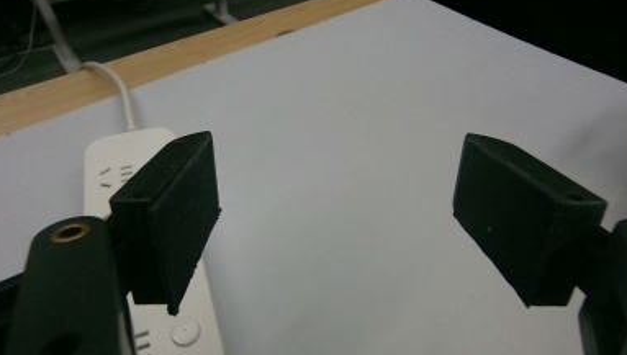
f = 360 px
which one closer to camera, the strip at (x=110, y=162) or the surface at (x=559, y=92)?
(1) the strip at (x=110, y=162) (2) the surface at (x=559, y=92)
1
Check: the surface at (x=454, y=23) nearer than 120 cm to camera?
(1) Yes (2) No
1
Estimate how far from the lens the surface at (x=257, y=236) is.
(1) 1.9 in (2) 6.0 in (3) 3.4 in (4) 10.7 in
4
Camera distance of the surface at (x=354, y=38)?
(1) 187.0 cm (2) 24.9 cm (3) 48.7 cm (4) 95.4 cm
3
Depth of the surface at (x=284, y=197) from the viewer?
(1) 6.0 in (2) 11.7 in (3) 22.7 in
2
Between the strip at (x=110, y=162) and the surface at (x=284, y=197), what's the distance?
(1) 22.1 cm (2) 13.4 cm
2
